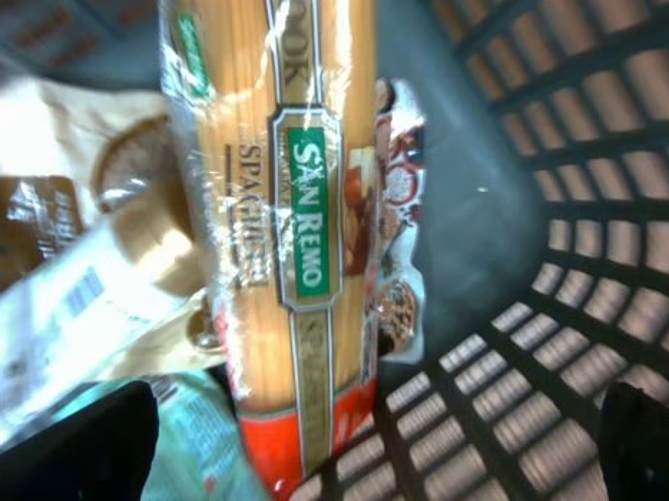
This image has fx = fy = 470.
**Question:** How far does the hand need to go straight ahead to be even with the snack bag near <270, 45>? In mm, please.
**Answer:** 69 mm in the pointing direction.

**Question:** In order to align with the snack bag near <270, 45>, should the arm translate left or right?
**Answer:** Should be left.

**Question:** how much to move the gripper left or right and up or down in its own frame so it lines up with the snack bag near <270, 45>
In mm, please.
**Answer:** Go 27 mm to the left and 65 mm up.

